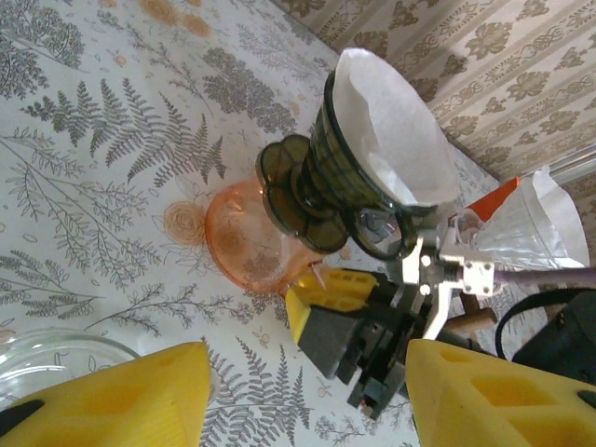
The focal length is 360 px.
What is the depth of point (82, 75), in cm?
29.1
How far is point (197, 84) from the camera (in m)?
0.367
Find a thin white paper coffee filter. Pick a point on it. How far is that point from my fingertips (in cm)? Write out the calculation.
Where the fingertips would meet: pixel (308, 356), depth ≈ 9.4 cm
Thin white paper coffee filter: pixel (392, 132), depth ≈ 20.9 cm
Ahead = object depth - fingertip depth = 20.9 - 9.4 = 11.5 cm
Right of the fingertips ≈ 5.1 cm
Down from the fingertips ≈ -8.7 cm
Total distance = √(ahead² + right² + down²) = √(11.5² + 5.1² + (-8.7)²) = 15.3 cm
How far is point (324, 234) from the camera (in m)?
0.252
